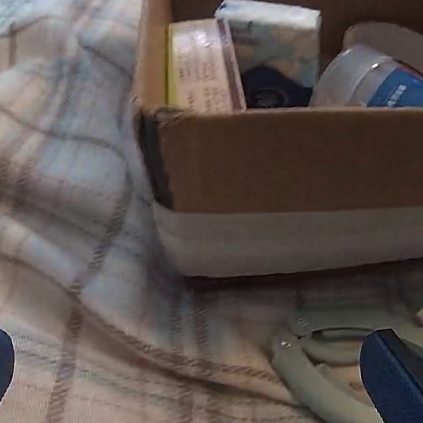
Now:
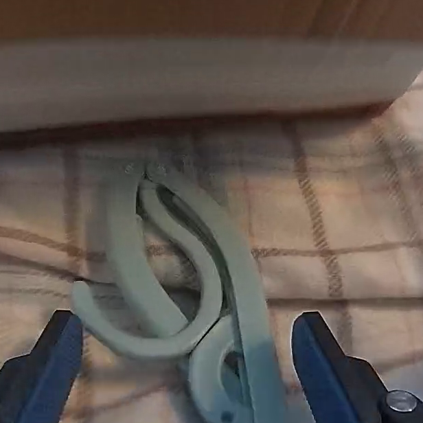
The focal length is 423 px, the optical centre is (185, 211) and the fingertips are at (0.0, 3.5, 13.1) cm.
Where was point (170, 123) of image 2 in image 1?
[381, 265]
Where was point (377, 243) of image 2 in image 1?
out of view
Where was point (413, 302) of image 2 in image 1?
out of view
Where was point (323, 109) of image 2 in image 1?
out of view
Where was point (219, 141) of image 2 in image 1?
[415, 277]
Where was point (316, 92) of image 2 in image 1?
out of view
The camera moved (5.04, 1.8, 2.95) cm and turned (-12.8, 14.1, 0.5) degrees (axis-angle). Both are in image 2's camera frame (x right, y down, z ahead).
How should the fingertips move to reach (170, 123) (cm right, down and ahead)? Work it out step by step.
In image 1: (381, 265)
Lens distortion: too large to triangulate
Depth by eye ≈ 17.0 cm
Right of the camera = (x − centre x) × depth ÷ focal length = (170 − 185) × 17.0 ÷ 423 = -0.6 cm
Down from the camera = (y − centre y) × depth ÷ focal length = (123 − 211) × 17.0 ÷ 423 = -3.5 cm
From the fingertips = (right, down, depth) − fingertips = (-0.6, -3.5, 17.0) − (0.0, 3.5, 13.1) = (-0.6, -7.0, 3.9) cm
If I closed now, would that point be between the fingertips? no
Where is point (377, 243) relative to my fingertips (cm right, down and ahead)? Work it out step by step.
In image 1: out of view, so can't triangulate
Depth by eye ≈ 16.0 cm
Right of the camera ≈ 7.8 cm
Down from the camera ≈ 1.3 cm
From the fingertips = (right, down, depth) − fingertips = (7.8, 1.3, 16.0) − (0.0, 3.5, 13.1) = (7.8, -2.2, 2.9) cm
If I closed now, would that point be between the fingertips? no
